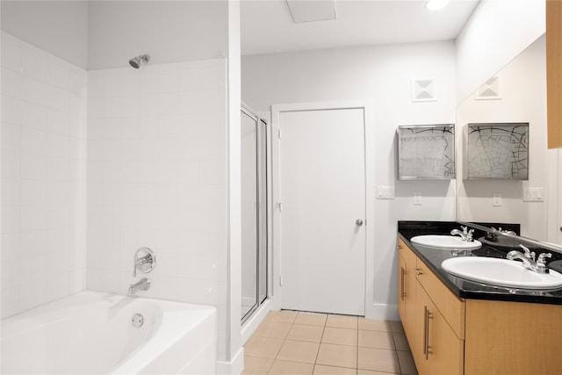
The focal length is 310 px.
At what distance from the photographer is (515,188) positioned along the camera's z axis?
6.15 feet

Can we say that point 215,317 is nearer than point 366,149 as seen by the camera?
Yes

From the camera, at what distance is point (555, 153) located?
150 centimetres

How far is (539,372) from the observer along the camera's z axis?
114 cm

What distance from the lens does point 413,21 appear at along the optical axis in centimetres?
266

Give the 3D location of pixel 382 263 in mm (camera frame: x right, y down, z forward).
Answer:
(1001, 745, 3094)

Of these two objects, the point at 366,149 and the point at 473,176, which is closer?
the point at 473,176

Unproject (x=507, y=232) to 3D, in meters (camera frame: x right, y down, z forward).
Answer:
(1.43, 0.28, 1.98)

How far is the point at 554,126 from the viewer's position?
1.33m

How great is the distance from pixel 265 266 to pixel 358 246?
98cm

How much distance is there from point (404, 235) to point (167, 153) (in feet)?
6.59

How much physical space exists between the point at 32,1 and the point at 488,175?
3104mm

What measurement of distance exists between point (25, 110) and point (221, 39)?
1.20 metres

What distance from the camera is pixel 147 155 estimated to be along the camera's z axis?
209 cm

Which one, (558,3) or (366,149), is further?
(366,149)

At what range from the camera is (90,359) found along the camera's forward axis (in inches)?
68.7

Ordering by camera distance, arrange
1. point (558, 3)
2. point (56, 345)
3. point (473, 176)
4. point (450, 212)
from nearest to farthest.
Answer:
point (558, 3)
point (56, 345)
point (473, 176)
point (450, 212)

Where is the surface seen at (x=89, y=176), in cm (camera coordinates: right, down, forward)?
(-134, -8, 219)

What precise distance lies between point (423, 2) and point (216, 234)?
2.33m

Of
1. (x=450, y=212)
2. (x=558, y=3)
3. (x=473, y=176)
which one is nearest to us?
(x=558, y=3)

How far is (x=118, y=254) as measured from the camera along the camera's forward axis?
7.00ft

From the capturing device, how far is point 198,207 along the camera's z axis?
2.01m

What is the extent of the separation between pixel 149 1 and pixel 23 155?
1.24m
